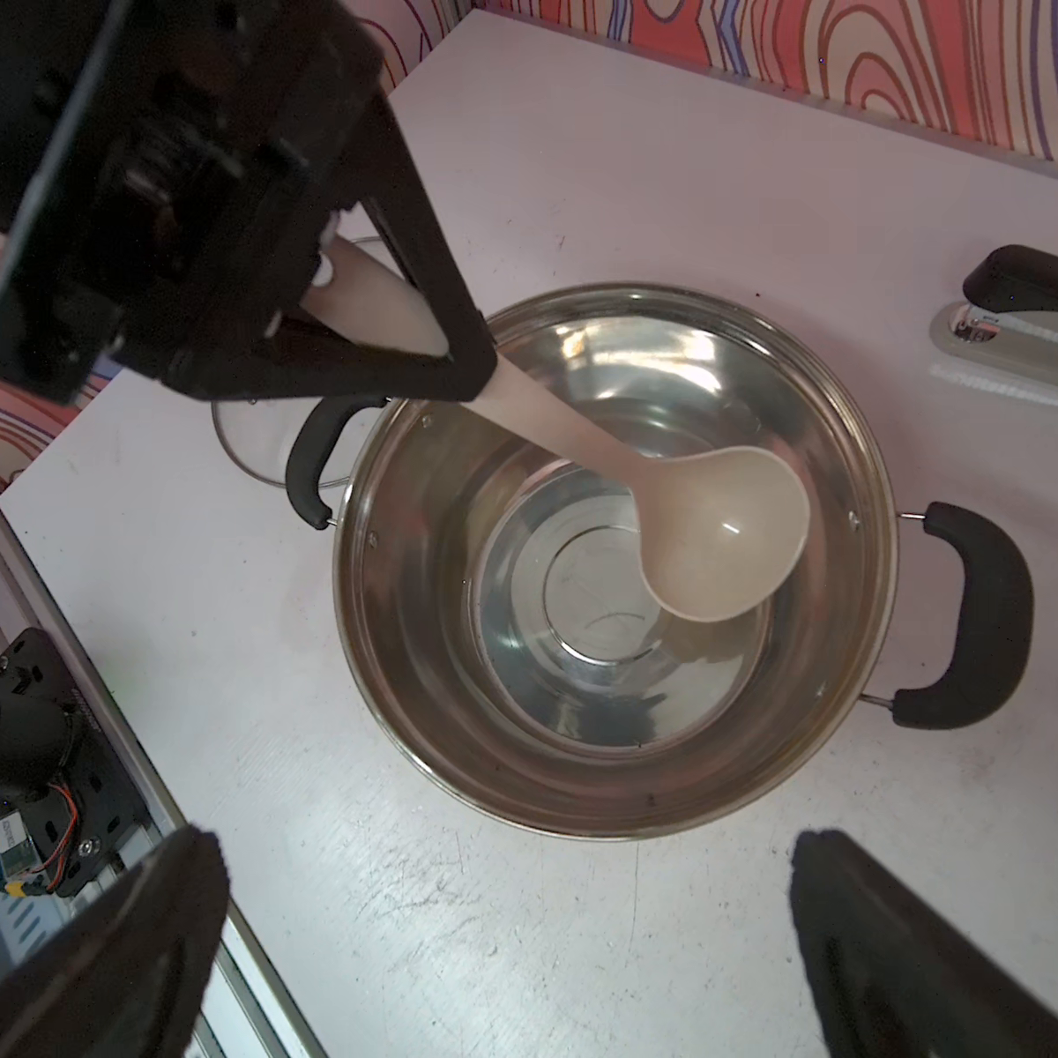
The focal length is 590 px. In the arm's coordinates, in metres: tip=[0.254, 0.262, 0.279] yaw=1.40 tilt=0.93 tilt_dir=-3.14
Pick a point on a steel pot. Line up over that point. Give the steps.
Steel pot: at (602, 718)
Spot straight below the gripper: (606, 848)
Error right in the picture ≈ -0.009 m
Error up in the picture ≈ 0.063 m
Picture right, in the arm's axes = (cos(yaw), sin(yaw)) = (cos(1.40), sin(1.40)) = (0.170, 0.985)
Picture up, in the arm's axes = (-sin(yaw), cos(yaw)) = (-0.985, 0.170)
Move = error right × picture right + error up × picture up = -0.009 × (0.170, 0.985) + 0.063 × (-0.985, 0.170) = (-0.064, 0.002) m
Goal = tip + move = (0.254, 0.262) + (-0.064, 0.002) = (0.190, 0.264) m
Distance to move = √((-0.064)² + 0.002²) = 0.064 m
Lined up already (within 0.02 m)? 0.064 ≥ 0.02, so no
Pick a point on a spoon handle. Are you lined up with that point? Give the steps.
Spoon handle: at (520, 406)
Spot straight below the gripper: (606, 848)
Error right in the picture ≈ -0.012 m
Error up in the picture ≈ 0.119 m
Picture right, in the arm's axes = (cos(yaw), sin(yaw)) = (cos(1.40), sin(1.40)) = (0.170, 0.985)
Picture up, in the arm's axes = (-sin(yaw), cos(yaw)) = (-0.985, 0.170)
Move = error right × picture right + error up × picture up = -0.012 × (0.170, 0.985) + 0.119 × (-0.985, 0.170) = (-0.119, 0.008) m
Goal = tip + move = (0.254, 0.262) + (-0.119, 0.008) = (0.135, 0.270) m
Distance to move = √((-0.119)² + 0.008²) = 0.119 m
Lined up (within 0.02 m)? 0.119 ≥ 0.02, so no
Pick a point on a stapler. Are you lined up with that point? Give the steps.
Stapler: at (1049, 321)
Spot straight below the gripper: (606, 848)
Error right in the picture ≈ 0.262 m
Error up in the picture ≈ 0.256 m
Picture right, in the arm's axes = (cos(yaw), sin(yaw)) = (cos(1.40), sin(1.40)) = (0.170, 0.985)
Picture up, in the arm's axes = (-sin(yaw), cos(yaw)) = (-0.985, 0.170)
Move = error right × picture right + error up × picture up = 0.262 × (0.170, 0.985) + 0.256 × (-0.985, 0.170) = (-0.208, 0.302) m
Goal = tip + move = (0.254, 0.262) + (-0.208, 0.302) = (0.046, 0.564) m
Distance to move = √((-0.208)² + 0.302²) = 0.367 m
Lined up (within 0.02 m)? 0.367 ≥ 0.02, so no
